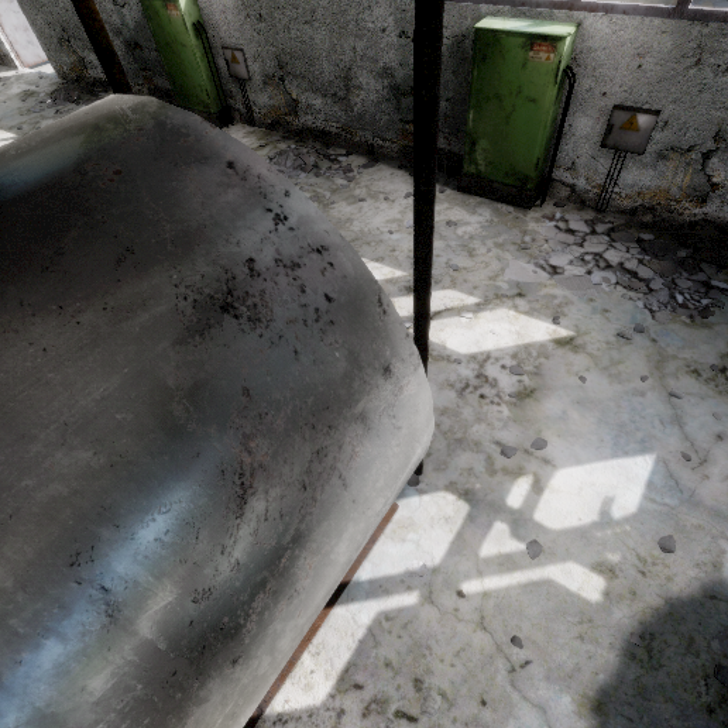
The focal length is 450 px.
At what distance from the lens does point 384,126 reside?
9.30 m

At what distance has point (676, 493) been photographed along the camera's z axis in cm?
462

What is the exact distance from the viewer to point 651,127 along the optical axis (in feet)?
22.1

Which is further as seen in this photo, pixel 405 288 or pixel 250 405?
pixel 405 288

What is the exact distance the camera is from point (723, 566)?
4.13 metres

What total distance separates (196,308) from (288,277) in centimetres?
47

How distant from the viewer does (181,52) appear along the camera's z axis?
10508 mm

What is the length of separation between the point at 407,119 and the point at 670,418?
6994 mm

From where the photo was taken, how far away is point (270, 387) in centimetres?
205

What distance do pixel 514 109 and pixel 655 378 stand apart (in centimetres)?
460

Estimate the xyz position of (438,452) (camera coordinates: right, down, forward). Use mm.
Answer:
(856, 1035, 5162)

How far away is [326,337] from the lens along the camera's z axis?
88.9 inches

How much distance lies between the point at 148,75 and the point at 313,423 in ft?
45.7

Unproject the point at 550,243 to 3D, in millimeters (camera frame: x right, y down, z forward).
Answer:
(3022, -1921, 7460)

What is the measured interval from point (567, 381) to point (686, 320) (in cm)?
202

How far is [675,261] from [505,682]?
633cm

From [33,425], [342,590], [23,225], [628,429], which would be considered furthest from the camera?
[628,429]

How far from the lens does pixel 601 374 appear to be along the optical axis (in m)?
5.69

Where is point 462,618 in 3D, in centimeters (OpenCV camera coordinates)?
(91, 236, 402)

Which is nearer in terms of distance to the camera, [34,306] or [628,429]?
[34,306]

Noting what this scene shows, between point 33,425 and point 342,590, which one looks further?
point 342,590

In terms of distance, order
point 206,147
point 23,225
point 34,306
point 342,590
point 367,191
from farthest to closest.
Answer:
point 367,191 > point 342,590 > point 206,147 > point 23,225 > point 34,306

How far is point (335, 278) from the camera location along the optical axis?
2.33 m
